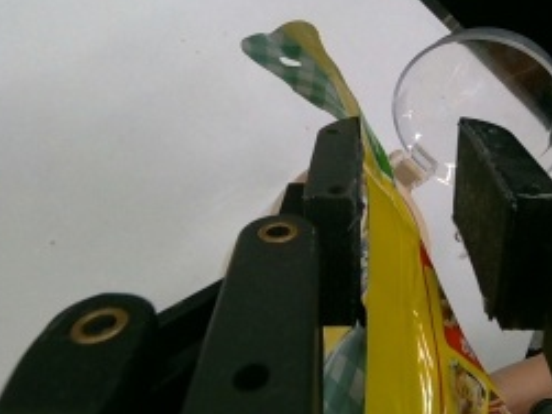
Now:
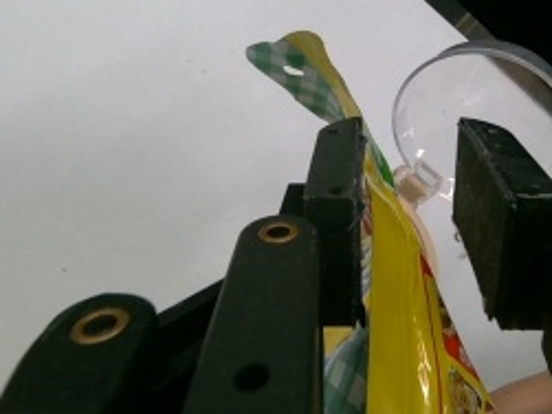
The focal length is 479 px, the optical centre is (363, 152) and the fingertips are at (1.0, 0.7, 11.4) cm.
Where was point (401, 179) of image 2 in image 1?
[396, 162]
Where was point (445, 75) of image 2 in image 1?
[445, 62]
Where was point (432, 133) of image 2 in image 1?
[430, 119]
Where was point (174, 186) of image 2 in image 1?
[167, 164]
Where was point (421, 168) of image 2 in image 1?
[417, 152]
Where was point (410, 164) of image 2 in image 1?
[406, 147]
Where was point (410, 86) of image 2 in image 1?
[411, 70]
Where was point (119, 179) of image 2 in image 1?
[111, 155]
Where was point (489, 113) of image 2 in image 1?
[487, 101]
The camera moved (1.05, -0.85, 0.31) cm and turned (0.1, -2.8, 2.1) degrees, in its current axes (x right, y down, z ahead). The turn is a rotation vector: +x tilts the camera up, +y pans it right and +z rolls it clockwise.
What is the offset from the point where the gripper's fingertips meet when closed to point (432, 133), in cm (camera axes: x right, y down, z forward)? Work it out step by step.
In image 1: (430, 119)
Lens distortion: small
With the camera's turn undone = (430, 119) rotated by (-0.1, 2.8, -2.1) degrees = (453, 117)
Disparity in x = 453 - 432 = 21 px
Pixels from centre = 453 - 363 = 90 px
Depth = (focal length · move right - pixels from centre · move ahead) / disparity = (479 · 1.05 - 90 · 0.31) / 21 = (502.95 - 27.9) / 21 = 475.05 / 21 = 22.6 cm
Right of the camera = (x - centre x) · depth / focal length = (432 - 363) · 22.6 / 479 = 3.3 cm
Down from the camera = (y - centre y) · depth / focal length = (133 - 152) · 22.6 / 479 = -0.9 cm
Offset = (right, down, depth) - fingertips = (3.3, -0.9, 22.6) - (1.0, 0.7, 11.4) = (2.3, -1.6, 11.2) cm
Between the fingers? no
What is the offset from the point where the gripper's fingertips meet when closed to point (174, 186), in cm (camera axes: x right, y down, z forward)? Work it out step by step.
In image 1: (167, 164)
Lens distortion: small
With the camera's turn undone = (167, 164) rotated by (-0.1, 2.8, -2.1) degrees = (194, 171)
Disparity in x = 194 - 174 = 20 px
Pixels from centre = 194 - 363 = -169 px
Depth = (focal length · move right - pixels from centre · move ahead) / disparity = (479 · 1.05 - (-169) · 0.31) / 20 = (502.95 - (-52.39)) / 20 = 555.34 / 20 = 27.8 cm
Right of the camera = (x - centre x) · depth / focal length = (174 - 363) · 27.8 / 479 = -11.0 cm
Down from the camera = (y - centre y) · depth / focal length = (186 - 152) · 27.8 / 479 = 2.0 cm
Offset = (right, down, depth) - fingertips = (-11.0, 2.0, 27.8) - (1.0, 0.7, 11.4) = (-12.0, 1.3, 16.4) cm
Between the fingers? no
